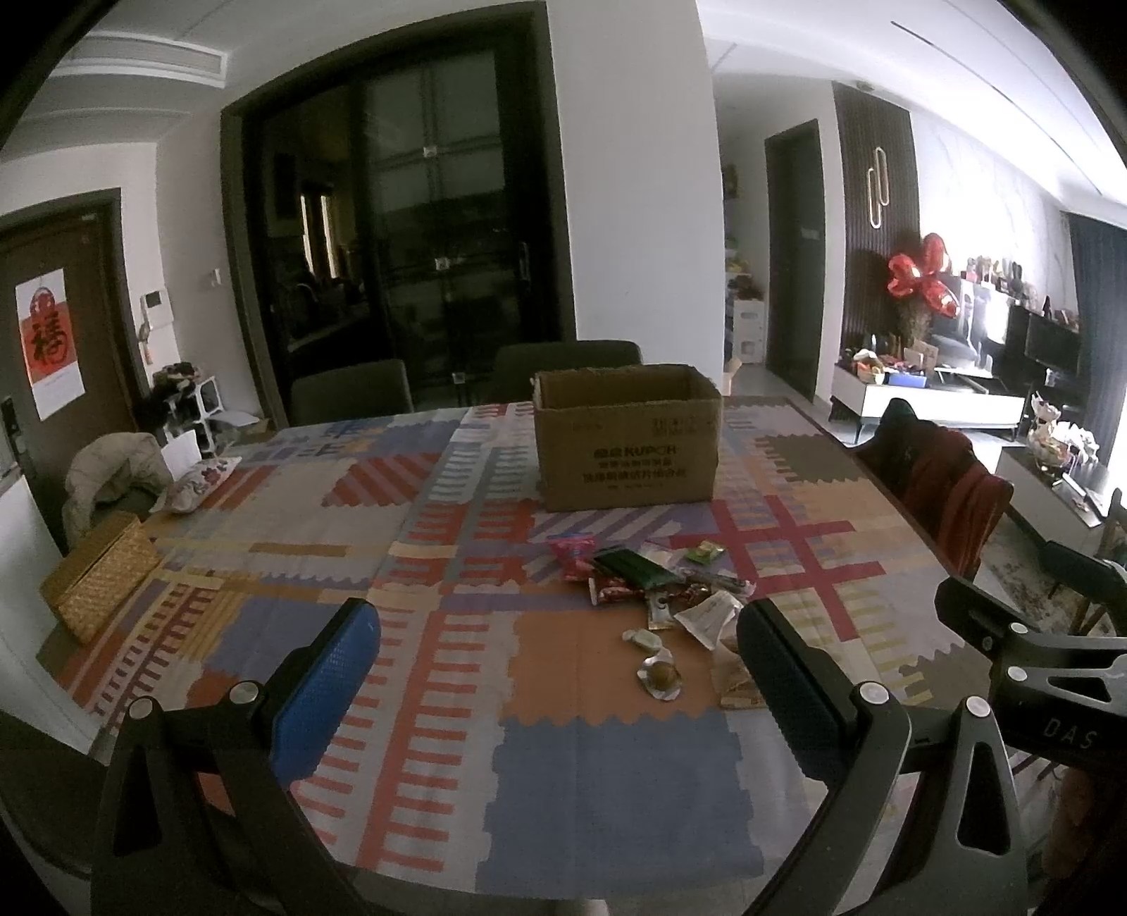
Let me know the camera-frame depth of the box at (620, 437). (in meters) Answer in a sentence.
The distance from the camera to the box at (620, 437) is 0.517 meters.

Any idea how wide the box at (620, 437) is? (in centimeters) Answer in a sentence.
The true width of the box at (620, 437) is 22.7 centimeters.

